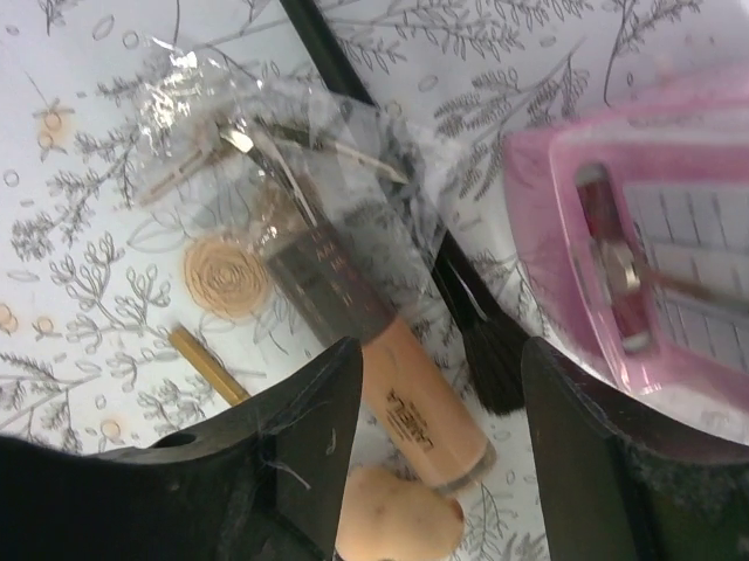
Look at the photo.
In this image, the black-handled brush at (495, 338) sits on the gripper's right.
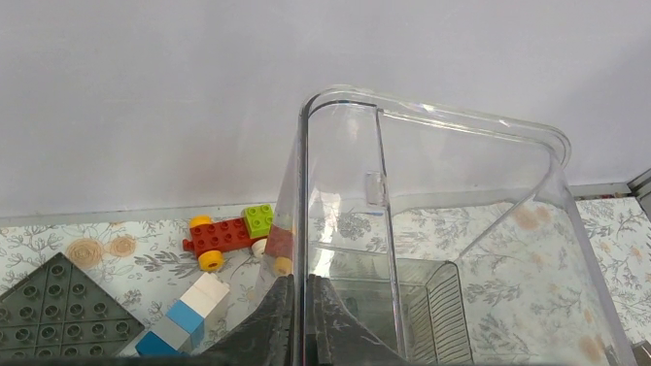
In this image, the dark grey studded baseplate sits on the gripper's left.
